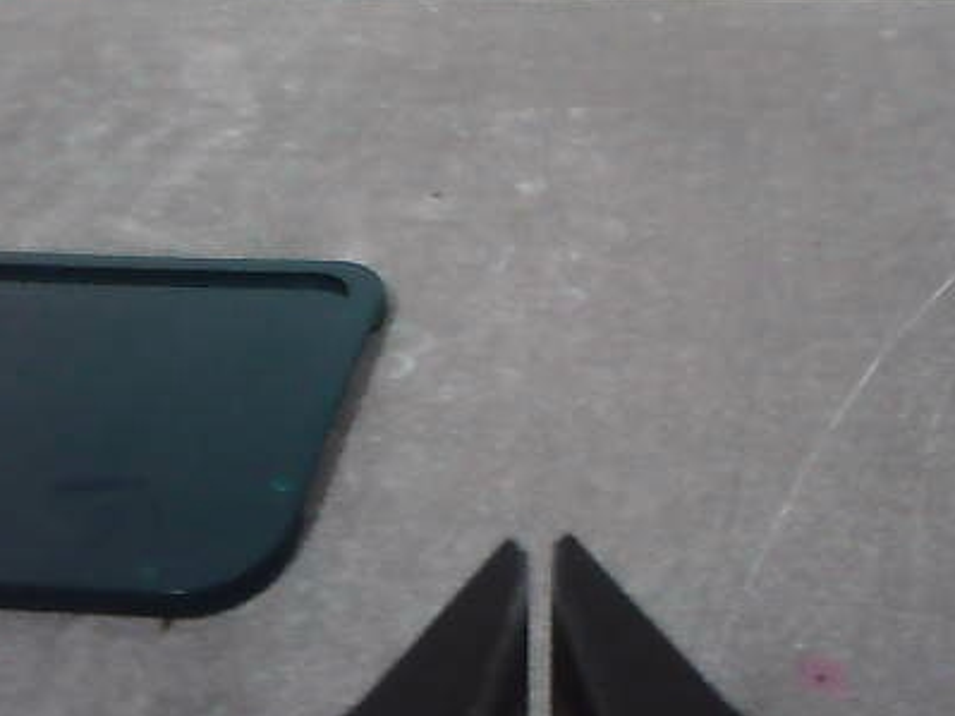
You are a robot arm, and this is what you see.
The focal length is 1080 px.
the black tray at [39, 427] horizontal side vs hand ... Left
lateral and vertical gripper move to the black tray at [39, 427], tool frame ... Left: 150mm, then down: 78mm
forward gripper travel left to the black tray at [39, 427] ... 190mm
